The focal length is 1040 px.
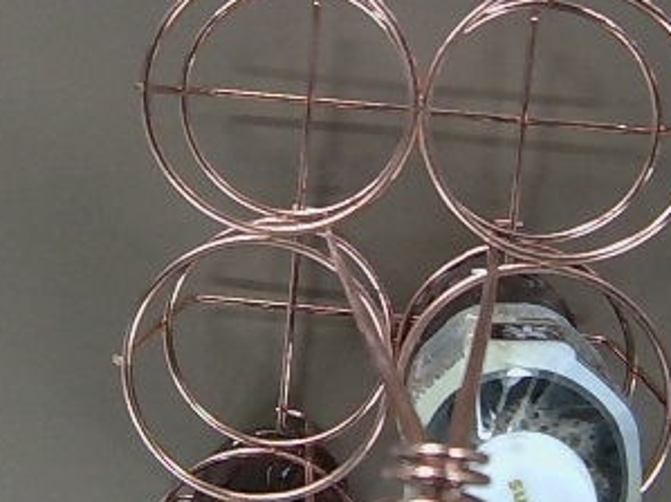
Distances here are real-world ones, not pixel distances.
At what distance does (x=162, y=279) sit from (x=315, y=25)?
5.01 inches

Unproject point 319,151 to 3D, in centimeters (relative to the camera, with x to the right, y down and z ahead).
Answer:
(-0.7, -4.3, 44.4)

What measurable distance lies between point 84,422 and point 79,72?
0.503 feet

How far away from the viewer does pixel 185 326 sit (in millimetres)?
454

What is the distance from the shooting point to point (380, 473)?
0.45 m

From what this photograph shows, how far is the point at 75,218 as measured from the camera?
1.490ft

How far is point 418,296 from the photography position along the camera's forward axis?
44.2cm

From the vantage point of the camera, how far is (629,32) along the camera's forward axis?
0.43 meters

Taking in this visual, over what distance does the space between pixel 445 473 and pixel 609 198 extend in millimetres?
215

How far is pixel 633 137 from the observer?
0.43 m

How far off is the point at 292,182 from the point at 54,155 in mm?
105

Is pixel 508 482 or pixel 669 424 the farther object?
pixel 669 424

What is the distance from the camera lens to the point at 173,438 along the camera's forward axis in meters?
0.46

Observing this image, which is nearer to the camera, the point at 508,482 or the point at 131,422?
the point at 508,482

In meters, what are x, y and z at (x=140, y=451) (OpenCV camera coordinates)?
(-0.085, 0.088, 0.460)

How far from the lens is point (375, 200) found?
44.3 cm

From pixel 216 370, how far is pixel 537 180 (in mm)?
159

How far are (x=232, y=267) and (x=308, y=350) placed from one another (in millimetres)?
48

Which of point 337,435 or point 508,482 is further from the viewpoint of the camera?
point 337,435

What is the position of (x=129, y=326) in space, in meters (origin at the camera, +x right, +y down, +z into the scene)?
(-0.090, 0.033, 0.455)

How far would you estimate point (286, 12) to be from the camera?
1.447ft
